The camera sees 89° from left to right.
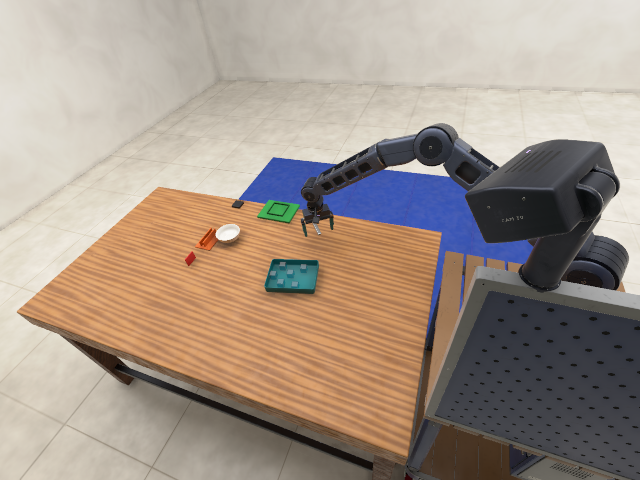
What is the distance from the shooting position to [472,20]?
3.85 metres

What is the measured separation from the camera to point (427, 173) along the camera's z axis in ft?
10.07

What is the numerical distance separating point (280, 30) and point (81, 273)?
14.697 ft

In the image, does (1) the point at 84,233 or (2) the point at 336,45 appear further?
(2) the point at 336,45

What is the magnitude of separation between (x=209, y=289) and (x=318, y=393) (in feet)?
2.04

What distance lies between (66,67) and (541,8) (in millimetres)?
5051

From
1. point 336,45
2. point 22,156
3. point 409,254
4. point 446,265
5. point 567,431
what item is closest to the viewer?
point 567,431

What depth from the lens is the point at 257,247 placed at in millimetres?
1495

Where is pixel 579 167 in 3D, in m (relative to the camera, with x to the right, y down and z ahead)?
(0.273, -0.076, 0.345)

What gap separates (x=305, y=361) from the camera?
1.09m

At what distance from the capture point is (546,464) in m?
0.89

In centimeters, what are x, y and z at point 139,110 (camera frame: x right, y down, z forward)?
(-231.4, -166.0, 421.3)

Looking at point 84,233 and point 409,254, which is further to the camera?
point 84,233

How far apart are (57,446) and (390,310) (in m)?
1.86

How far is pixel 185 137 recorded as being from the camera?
4.11m

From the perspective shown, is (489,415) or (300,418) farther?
(300,418)

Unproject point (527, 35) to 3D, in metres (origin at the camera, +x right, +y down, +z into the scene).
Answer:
(2.380, -2.346, 3.770)

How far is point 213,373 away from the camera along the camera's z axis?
1.09 m

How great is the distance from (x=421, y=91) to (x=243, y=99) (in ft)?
8.26

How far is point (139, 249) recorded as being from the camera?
61.50 inches

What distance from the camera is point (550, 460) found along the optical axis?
865 millimetres

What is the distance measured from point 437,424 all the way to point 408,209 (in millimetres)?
1969

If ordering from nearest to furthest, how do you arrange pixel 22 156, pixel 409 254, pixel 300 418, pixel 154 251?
pixel 300 418 < pixel 409 254 < pixel 154 251 < pixel 22 156
